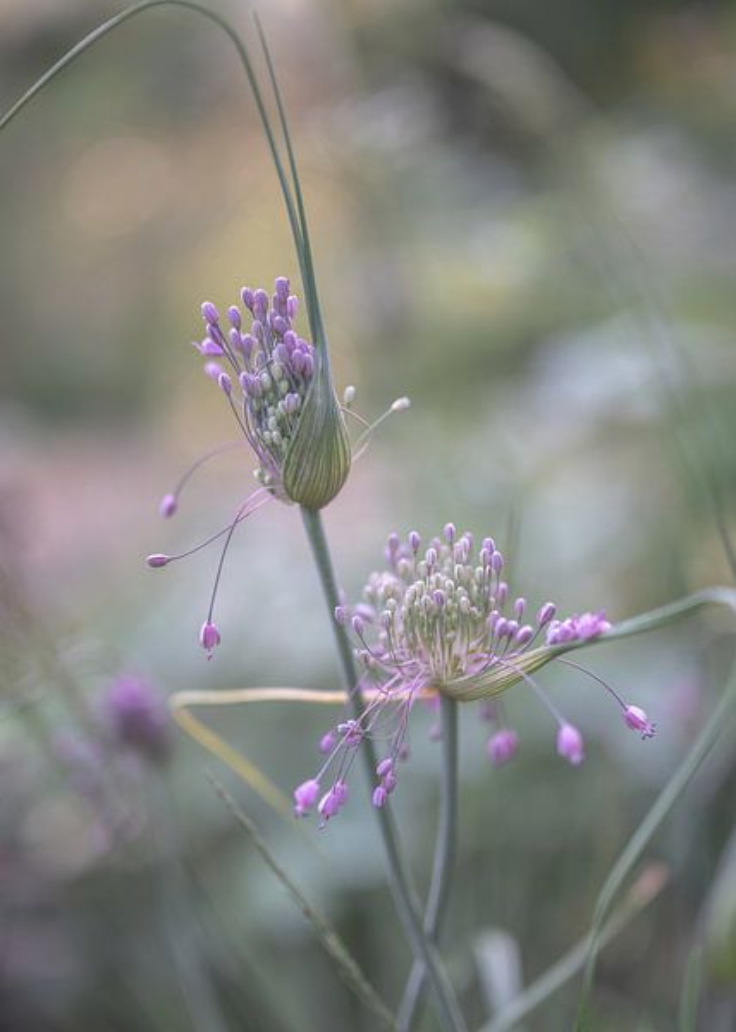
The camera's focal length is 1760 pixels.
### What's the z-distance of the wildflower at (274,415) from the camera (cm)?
27.5 cm

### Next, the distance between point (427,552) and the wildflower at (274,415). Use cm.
3.5 cm

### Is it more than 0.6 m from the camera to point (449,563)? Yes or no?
no

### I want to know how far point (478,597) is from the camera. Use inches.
11.2 in

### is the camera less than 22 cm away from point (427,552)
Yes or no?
no

